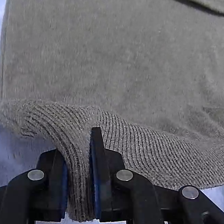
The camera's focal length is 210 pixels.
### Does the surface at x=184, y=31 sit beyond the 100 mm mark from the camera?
Yes

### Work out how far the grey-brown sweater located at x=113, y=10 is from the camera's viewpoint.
252 mm

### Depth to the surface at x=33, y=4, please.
218 mm

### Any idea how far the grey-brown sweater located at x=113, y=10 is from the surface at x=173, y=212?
248 mm

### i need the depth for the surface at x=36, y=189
73 mm

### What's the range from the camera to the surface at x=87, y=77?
239 mm

